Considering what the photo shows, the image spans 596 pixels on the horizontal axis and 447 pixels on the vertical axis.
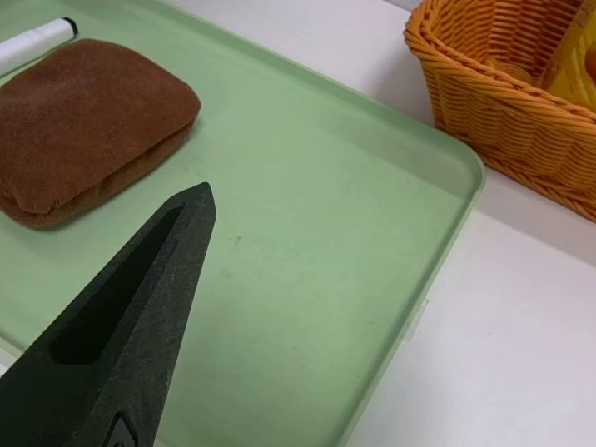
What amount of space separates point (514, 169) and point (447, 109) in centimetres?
6.4

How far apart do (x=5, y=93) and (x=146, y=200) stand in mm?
89

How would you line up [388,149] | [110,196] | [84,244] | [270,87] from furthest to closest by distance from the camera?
[270,87] → [388,149] → [110,196] → [84,244]

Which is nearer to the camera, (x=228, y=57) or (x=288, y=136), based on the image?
(x=288, y=136)

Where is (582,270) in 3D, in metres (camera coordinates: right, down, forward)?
(0.181, 0.030, 0.322)

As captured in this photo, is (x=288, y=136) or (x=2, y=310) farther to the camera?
(x=288, y=136)

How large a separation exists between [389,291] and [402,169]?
10.1 centimetres

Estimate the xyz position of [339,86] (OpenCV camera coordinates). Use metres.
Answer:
(0.032, -0.101, 0.401)

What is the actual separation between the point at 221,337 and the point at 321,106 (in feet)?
0.643

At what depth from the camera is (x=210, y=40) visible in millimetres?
437

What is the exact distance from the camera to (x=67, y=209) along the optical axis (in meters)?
0.296

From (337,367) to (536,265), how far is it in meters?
0.147

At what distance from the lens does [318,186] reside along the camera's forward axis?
34.8 centimetres

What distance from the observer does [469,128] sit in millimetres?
356

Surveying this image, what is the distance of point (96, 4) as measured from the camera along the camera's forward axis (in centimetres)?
45.6

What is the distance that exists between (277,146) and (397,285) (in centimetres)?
12.9

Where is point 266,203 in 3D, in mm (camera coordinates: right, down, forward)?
(-18, -12, 336)

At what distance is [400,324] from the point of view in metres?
0.287

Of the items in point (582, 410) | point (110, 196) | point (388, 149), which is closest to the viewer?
point (582, 410)

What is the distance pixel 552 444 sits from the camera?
25.1 centimetres

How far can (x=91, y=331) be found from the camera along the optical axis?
0.084 m

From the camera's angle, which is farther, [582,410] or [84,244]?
[84,244]

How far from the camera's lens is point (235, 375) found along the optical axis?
0.265 metres
